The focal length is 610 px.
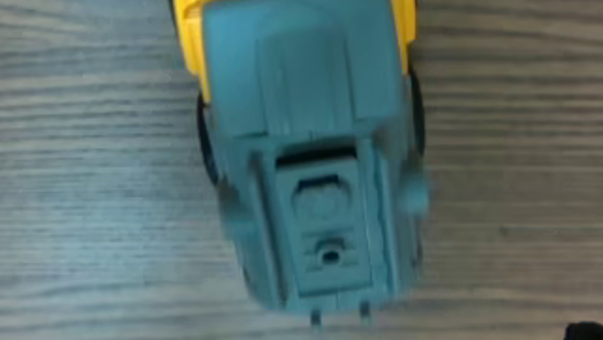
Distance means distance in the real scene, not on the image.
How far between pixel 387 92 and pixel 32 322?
7.16 inches

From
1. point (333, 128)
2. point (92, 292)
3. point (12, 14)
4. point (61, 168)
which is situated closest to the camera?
point (333, 128)

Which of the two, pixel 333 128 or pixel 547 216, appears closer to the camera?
pixel 333 128

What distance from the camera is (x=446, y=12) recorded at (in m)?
0.185

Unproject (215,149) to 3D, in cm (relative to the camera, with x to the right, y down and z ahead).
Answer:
(-2.0, -0.5, 13.9)

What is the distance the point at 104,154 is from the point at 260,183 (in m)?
0.092

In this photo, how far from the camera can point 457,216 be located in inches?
8.67

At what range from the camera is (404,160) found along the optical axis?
0.459ft

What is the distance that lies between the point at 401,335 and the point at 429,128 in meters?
0.089

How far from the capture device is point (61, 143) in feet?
0.657

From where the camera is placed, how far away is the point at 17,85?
0.190 meters

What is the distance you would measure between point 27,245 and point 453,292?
159mm

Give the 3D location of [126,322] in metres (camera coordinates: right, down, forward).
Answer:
(-0.069, 0.059, 0.237)

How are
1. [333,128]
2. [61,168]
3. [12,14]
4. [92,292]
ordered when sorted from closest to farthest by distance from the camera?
[333,128]
[12,14]
[61,168]
[92,292]

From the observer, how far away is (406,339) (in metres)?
0.246

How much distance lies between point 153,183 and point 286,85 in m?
0.102

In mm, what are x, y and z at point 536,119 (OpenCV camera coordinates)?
(76, -17, 204)

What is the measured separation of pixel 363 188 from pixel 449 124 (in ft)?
0.264

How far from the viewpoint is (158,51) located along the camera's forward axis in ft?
0.612

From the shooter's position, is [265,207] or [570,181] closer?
[265,207]

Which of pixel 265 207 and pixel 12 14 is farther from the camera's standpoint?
pixel 12 14

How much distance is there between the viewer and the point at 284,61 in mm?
120

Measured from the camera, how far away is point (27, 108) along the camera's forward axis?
0.193 m
